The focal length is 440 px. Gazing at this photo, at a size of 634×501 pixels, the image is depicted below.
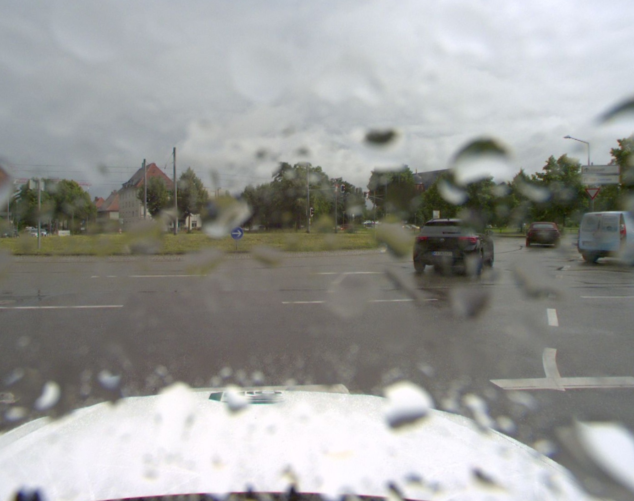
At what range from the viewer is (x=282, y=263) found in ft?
49.5

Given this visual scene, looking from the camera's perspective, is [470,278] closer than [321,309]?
No

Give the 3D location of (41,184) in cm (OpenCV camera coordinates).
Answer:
(-1255, -293, 1818)

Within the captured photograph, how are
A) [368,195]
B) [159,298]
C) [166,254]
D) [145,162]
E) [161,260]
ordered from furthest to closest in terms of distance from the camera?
1. [368,195]
2. [145,162]
3. [166,254]
4. [161,260]
5. [159,298]

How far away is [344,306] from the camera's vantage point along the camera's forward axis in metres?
8.04

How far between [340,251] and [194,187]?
6171 centimetres

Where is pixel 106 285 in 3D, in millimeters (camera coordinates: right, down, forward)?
(-4948, 830, 9728)

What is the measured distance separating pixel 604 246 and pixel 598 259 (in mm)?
1129

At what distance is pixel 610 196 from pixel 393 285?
4621cm

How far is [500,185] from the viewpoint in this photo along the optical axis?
207ft

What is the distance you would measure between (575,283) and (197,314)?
941 centimetres

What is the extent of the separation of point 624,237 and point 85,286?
1683 centimetres

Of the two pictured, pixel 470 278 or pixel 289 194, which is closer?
pixel 470 278

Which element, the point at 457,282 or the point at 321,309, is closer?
the point at 321,309

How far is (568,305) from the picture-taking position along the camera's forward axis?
8.78 m

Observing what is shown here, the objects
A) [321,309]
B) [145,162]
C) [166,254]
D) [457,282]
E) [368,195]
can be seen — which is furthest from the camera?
[368,195]

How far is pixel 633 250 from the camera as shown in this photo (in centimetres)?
1677

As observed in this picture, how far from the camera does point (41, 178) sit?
17.7m

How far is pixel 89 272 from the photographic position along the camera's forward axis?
1218 centimetres

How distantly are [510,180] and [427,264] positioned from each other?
61804mm

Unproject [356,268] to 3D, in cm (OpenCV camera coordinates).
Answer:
(106, 53, 1390)

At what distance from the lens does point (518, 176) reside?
6842cm

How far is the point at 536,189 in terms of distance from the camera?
54782 millimetres
